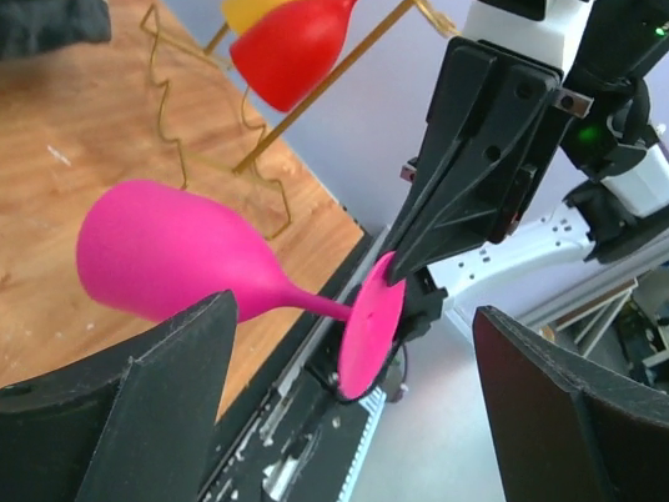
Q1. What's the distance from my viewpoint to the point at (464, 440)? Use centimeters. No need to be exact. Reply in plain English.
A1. In camera coordinates, the point at (464, 440) has a depth of 71 cm.

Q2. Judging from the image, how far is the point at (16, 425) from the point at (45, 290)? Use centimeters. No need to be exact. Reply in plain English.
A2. distance from the point at (16, 425) to the point at (45, 290) is roughly 41 cm

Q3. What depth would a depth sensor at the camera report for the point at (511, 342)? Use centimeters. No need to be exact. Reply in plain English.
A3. The z-distance from the camera to the point at (511, 342) is 11 cm.

